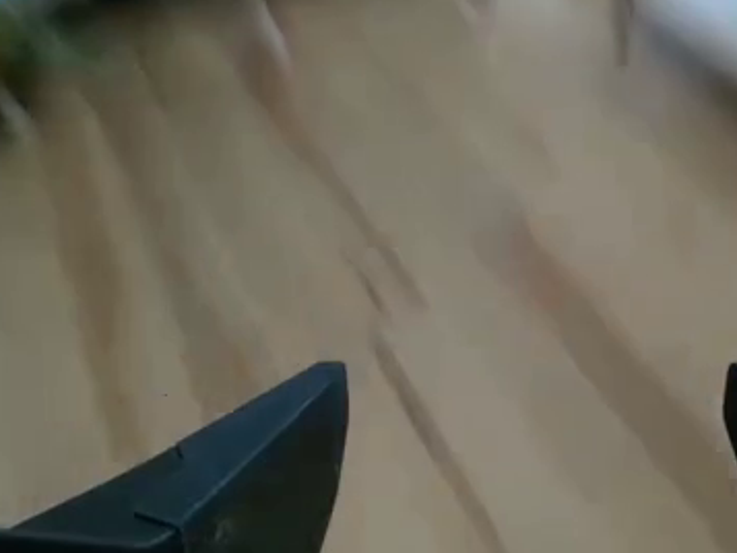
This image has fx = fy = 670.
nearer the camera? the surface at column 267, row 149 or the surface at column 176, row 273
surface at column 176, row 273

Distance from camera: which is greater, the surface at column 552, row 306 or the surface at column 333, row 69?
surface at column 333, row 69

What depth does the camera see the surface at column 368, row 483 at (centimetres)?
31.7

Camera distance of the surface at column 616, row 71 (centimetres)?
49.2

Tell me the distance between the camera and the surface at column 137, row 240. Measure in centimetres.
44.8

